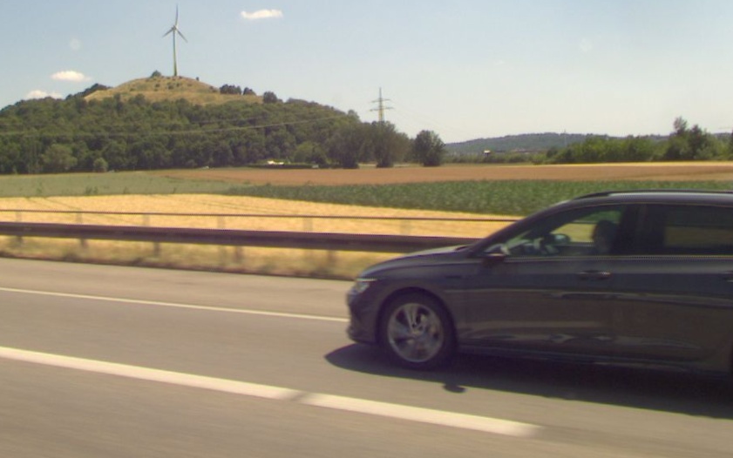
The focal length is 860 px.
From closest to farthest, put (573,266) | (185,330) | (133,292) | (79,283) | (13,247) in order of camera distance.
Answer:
(573,266)
(185,330)
(133,292)
(79,283)
(13,247)

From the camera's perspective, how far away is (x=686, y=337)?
20.9 feet

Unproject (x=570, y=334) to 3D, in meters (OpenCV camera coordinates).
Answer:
(1.51, 0.76, 6.74)

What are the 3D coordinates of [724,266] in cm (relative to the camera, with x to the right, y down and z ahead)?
(244, 24, 628)

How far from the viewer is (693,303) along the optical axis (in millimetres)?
6296

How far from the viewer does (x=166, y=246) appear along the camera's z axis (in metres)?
17.1

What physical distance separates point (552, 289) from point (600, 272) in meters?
0.37

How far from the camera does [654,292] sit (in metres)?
6.42

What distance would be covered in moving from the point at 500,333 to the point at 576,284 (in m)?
0.72

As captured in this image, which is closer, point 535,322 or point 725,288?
point 725,288

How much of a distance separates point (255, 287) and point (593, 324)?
738 cm

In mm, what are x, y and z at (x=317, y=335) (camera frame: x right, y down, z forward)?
(-532, 1050, 8878)

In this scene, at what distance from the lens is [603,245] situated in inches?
266

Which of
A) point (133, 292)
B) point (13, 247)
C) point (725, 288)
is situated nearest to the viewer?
point (725, 288)

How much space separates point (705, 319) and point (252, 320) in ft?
16.5

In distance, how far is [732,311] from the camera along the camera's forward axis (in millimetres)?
6207

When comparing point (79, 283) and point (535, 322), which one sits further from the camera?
point (79, 283)

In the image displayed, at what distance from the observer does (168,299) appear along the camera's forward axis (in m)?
11.6

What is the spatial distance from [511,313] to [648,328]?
986 mm

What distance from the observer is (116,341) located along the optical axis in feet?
27.3

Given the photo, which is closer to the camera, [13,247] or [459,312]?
[459,312]

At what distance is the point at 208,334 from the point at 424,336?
222cm

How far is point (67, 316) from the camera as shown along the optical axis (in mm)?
9769
